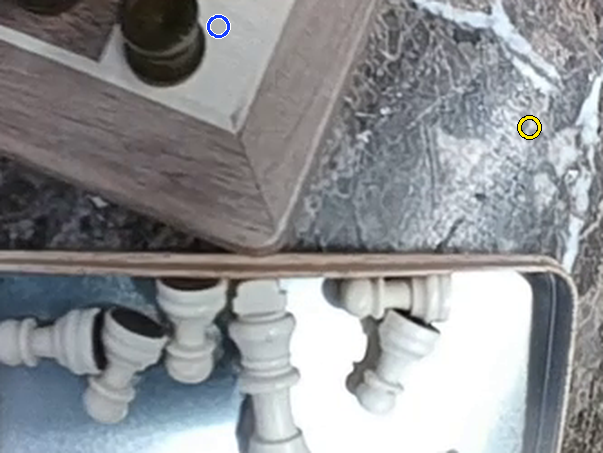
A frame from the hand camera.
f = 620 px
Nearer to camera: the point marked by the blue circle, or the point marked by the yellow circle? the point marked by the blue circle
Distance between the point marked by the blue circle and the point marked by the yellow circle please 9.4 centimeters
